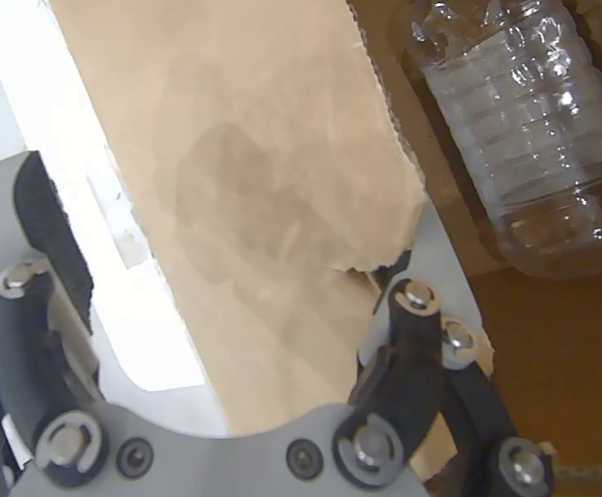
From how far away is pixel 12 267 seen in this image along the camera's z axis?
0.249 ft

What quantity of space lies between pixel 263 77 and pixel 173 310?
362 millimetres

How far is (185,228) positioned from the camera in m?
0.146

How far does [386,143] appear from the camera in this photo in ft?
0.316

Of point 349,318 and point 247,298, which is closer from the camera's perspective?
point 349,318

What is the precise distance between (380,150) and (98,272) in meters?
0.465

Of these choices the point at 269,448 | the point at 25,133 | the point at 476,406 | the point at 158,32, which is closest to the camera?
the point at 269,448

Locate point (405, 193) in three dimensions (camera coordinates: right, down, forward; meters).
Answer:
(0.024, -0.013, 0.097)

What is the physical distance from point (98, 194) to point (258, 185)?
38.1cm

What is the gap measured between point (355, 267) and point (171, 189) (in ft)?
0.247

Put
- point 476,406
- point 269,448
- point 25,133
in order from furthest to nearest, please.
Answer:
1. point 25,133
2. point 476,406
3. point 269,448

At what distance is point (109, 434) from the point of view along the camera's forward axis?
0.203 ft

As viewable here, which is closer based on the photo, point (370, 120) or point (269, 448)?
point (269, 448)

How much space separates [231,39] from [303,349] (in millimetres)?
99

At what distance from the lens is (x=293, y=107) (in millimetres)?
103

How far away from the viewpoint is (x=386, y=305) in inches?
3.48

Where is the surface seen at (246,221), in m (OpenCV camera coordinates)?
(-0.017, -0.008, 0.127)

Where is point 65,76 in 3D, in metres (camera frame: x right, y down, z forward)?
(-0.268, -0.194, 0.394)

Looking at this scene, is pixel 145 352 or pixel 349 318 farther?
pixel 145 352

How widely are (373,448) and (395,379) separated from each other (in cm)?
1.3

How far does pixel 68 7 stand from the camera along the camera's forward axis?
0.146 metres

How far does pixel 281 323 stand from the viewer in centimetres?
13.9

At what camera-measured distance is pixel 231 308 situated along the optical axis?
0.151 m
